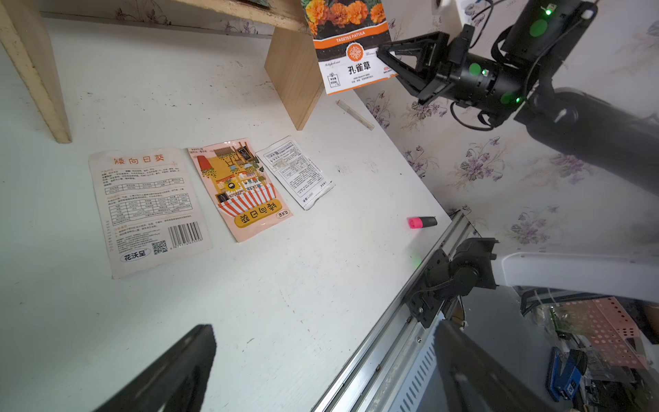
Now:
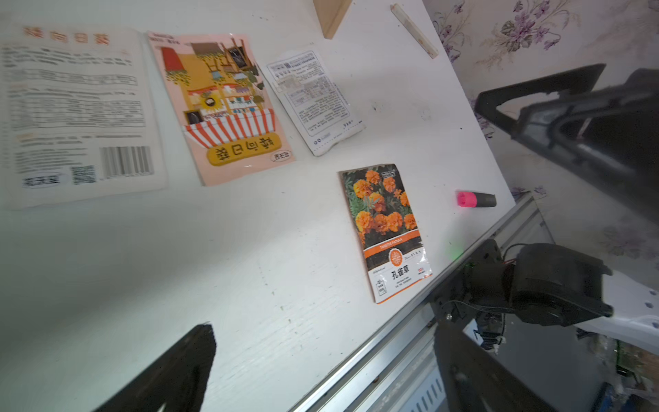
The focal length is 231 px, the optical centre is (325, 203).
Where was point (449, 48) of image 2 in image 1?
[381, 120]
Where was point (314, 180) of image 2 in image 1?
[308, 227]
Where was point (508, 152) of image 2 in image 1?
[439, 185]
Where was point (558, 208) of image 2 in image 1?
[481, 218]
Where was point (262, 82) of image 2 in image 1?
[262, 167]
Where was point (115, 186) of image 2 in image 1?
[180, 252]
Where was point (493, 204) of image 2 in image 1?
[435, 223]
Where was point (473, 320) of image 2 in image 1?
[439, 311]
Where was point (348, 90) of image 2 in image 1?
[319, 162]
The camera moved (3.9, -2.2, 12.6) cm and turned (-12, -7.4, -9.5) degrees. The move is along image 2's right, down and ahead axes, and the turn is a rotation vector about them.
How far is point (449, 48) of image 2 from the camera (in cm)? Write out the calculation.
Same point in image 1: (381, 120)
Lens distortion: small, but non-square pixels can throw off triangulation
Estimated depth ≈ 59.5 cm
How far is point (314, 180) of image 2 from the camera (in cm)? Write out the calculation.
Same point in image 1: (308, 227)
Lens distortion: small
With the camera's turn undone = (308, 227) rotated by (12, 7.4, 9.5) degrees = (338, 178)
Parallax in x = 338 - 314 = 24 px
Pixels from centre = 338 - 325 = 13 px
Depth = (focal length × move right - pixels from centre × move ahead) / parallax = (231 × 3.9 - 13 × 12.6) / 24 = (900.9 - 163.8) / 24 = 737.1 / 24 = 30.7 cm
